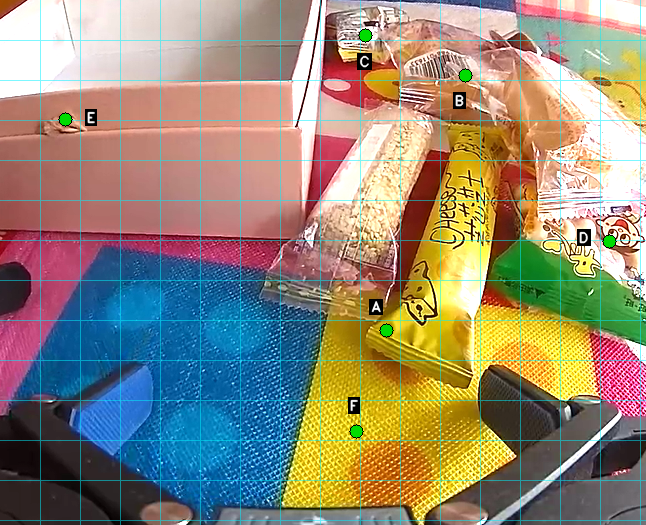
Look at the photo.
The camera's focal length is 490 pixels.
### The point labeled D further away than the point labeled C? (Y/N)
N

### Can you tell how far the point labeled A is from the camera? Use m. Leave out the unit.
0.155

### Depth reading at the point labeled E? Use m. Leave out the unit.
0.158

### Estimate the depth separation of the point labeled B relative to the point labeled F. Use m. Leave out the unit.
0.069

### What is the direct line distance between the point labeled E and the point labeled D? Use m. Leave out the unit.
0.213

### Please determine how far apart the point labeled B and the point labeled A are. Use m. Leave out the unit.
0.131

